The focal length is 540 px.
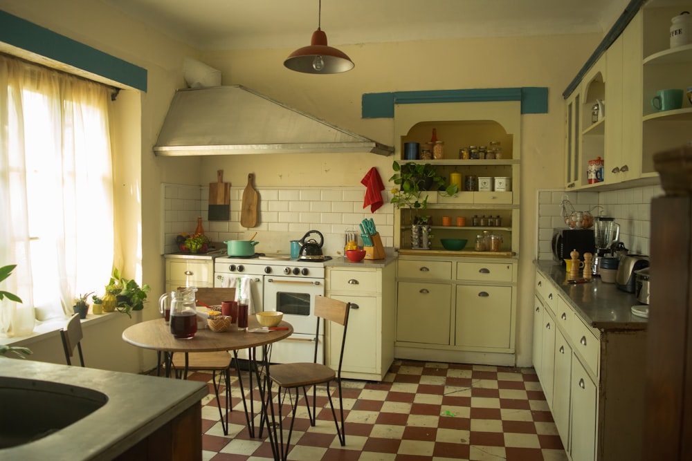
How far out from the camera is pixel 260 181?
212 inches

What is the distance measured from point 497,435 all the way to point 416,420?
21.0 inches

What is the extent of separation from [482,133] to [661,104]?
8.56 ft

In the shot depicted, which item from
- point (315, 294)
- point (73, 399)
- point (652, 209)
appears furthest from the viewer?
point (315, 294)

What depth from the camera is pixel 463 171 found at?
5219 mm

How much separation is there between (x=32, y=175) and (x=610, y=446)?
382 cm

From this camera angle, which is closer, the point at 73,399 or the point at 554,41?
the point at 73,399

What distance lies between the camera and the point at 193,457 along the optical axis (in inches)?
62.5

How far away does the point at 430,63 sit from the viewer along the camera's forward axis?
5000 mm

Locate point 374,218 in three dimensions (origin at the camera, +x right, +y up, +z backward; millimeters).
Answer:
(265, 111, -5117)

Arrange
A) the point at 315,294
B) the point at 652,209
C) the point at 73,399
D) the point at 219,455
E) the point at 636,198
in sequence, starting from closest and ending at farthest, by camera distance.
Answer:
the point at 652,209 → the point at 73,399 → the point at 219,455 → the point at 636,198 → the point at 315,294

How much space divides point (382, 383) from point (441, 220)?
173 cm

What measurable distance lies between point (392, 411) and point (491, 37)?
3.35m

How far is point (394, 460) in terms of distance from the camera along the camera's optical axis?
3109mm

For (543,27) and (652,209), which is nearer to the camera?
(652,209)

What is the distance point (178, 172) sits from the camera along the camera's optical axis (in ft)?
16.8

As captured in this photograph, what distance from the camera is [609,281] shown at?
11.5 feet

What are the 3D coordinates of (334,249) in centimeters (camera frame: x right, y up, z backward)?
(-11, -19, -523)

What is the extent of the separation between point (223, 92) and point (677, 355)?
181 inches

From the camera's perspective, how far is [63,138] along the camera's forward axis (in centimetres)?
396

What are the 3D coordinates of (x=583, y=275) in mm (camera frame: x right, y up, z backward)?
(1694, -321, -3855)

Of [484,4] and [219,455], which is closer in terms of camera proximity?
[219,455]

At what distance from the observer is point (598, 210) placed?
4.76 m
